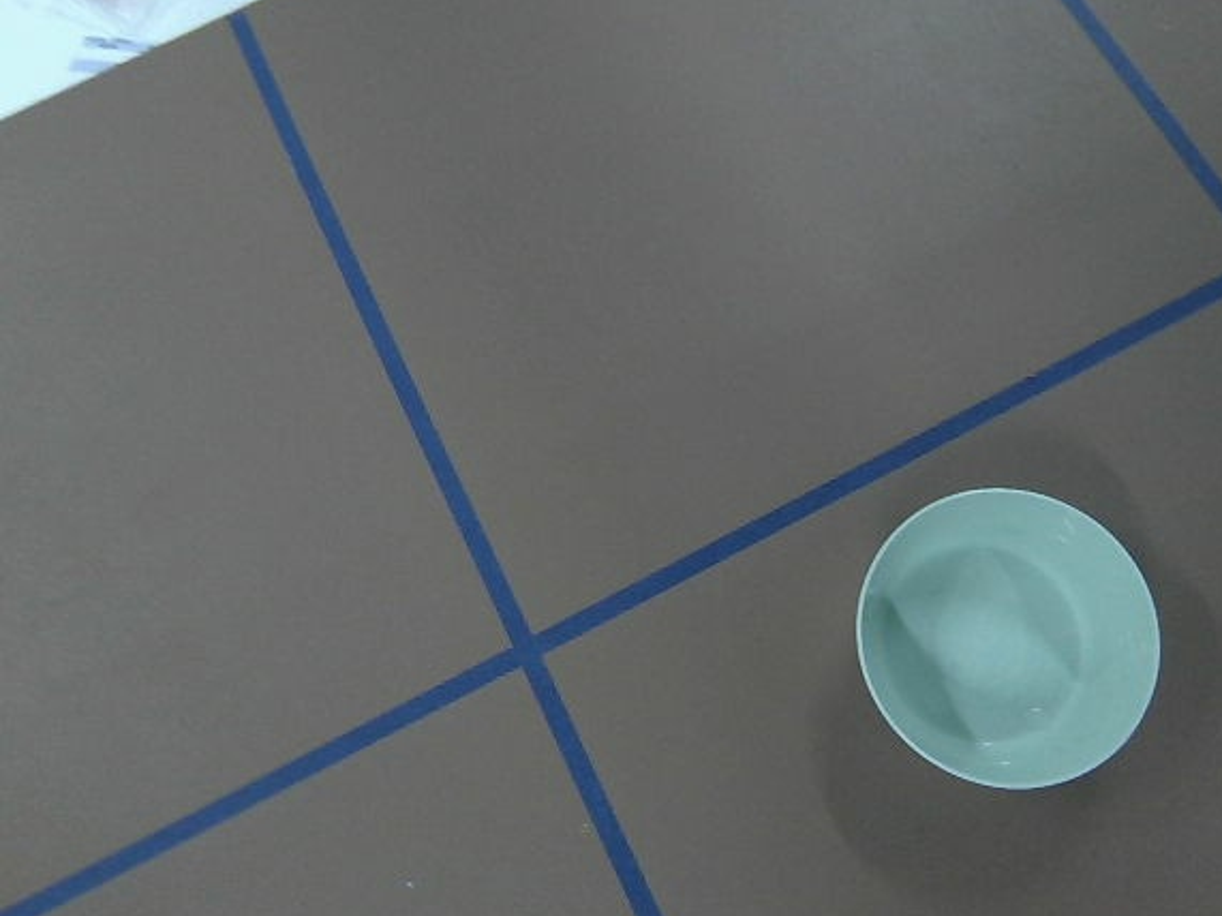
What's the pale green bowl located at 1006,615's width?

Approximately 12.2cm.

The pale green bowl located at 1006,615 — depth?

Approximately 43.3cm.

